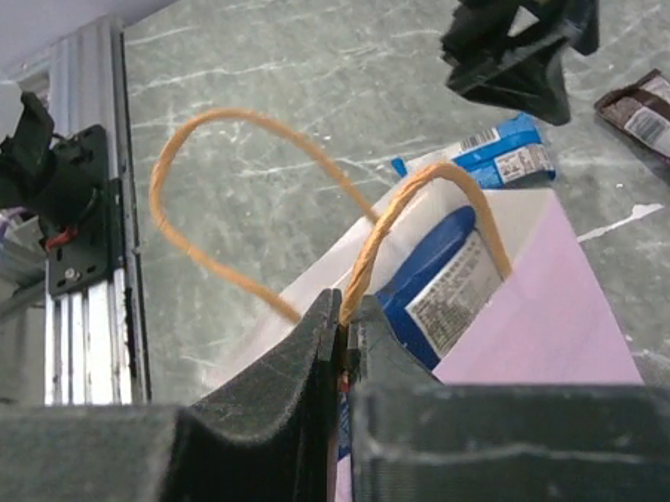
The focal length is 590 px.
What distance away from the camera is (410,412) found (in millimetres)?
41

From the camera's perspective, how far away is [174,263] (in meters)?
0.555

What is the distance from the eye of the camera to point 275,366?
10.0 centimetres

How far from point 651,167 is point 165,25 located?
1.895ft

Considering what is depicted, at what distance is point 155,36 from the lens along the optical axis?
71.9 centimetres

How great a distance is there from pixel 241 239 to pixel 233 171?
79 millimetres

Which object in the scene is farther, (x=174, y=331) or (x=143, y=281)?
(x=143, y=281)

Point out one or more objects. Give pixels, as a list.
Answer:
- dark blue chip bag (437,271)

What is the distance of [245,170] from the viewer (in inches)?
22.46

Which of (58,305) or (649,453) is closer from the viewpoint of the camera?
(649,453)

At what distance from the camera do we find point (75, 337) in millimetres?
562

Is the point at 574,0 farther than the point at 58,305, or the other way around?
the point at 58,305

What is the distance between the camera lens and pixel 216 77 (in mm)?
643

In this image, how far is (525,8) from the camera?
0.285m

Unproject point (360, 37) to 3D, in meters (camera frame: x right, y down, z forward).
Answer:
(0.026, -0.217, 0.588)

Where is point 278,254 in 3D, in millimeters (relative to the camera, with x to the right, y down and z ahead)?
(-48, 3, 514)

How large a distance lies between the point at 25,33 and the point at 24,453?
2.874 feet

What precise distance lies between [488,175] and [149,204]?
342 mm
